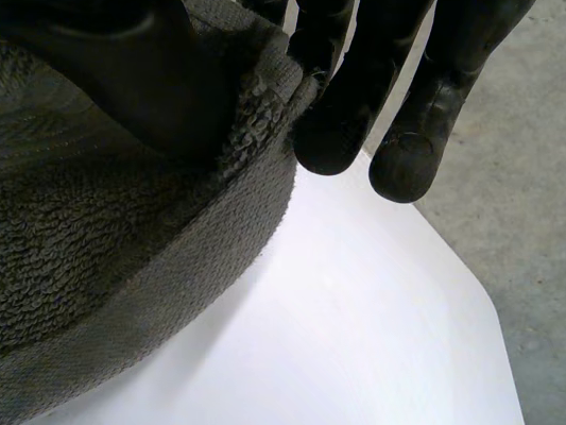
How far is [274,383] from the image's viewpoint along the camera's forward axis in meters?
0.204

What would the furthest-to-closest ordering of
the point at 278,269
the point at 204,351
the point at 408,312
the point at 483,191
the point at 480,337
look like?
the point at 483,191
the point at 480,337
the point at 408,312
the point at 278,269
the point at 204,351

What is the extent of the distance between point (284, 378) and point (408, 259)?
0.926ft

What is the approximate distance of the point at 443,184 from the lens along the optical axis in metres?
0.620

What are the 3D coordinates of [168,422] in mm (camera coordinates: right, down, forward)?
(-42, 77, 154)

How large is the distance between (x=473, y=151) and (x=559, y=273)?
0.221m

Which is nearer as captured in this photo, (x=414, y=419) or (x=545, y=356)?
(x=414, y=419)

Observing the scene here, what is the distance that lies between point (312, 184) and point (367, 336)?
14.7 centimetres

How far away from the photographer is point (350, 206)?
0.423 m

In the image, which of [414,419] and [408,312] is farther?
[408,312]

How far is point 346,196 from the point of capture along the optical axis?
0.436m

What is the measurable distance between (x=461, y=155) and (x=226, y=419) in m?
0.532

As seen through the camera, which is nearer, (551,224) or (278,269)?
(278,269)

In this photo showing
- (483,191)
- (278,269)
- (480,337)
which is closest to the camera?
(278,269)

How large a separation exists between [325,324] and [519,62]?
18.25 inches

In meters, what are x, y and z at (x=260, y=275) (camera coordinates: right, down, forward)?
(-0.013, 0.037, 0.244)

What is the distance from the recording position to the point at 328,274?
30.5 cm

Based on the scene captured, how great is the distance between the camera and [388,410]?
10.23 inches

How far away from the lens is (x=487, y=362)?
1.507 feet

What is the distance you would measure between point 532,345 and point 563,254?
16.6 cm

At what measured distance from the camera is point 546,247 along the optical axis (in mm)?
609

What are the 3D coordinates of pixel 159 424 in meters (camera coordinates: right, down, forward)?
(-0.045, 0.077, 0.151)

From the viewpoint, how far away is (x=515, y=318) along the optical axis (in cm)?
66.5
